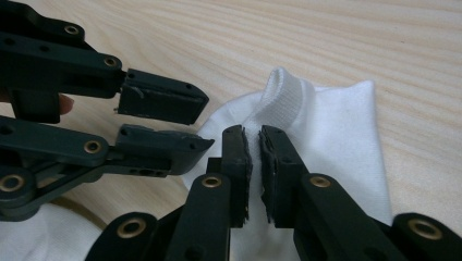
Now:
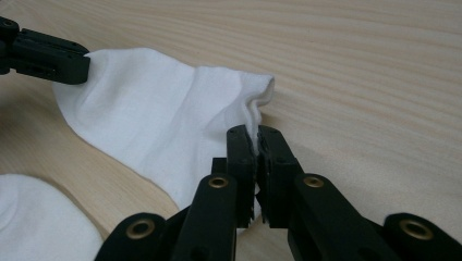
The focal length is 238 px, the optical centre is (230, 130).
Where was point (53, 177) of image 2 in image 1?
[87, 206]
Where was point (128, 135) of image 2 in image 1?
hidden
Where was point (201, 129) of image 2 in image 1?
hidden
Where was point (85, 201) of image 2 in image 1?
hidden
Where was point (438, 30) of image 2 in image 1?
out of view
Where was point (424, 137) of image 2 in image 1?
out of view
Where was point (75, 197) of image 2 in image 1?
hidden
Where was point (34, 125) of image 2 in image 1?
hidden
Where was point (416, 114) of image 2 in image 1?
out of view
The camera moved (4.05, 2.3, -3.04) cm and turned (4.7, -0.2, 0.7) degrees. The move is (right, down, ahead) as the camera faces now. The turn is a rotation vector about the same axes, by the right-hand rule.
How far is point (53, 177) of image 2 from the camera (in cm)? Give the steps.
In image 1: (87, 206)
Lens distortion: small
Without the rotation = (87, 206) rotated by (-4.7, 0.2, -0.7) degrees = (85, 230)
Shift in y = 230 - 177 = 53 px
Pixels from centre = 230 - 130 = 100 px
Depth = (focal length * move down - pixels from centre * move ahead) / shift = (238 * 2.3 - 100 * (-3.04)) / 53 = (547.4 - (-304)) / 53 = 851.4 / 53 = 16.1 cm
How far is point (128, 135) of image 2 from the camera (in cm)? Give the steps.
In image 1: hidden, so can't triangulate
Estimated depth ≈ 16.6 cm
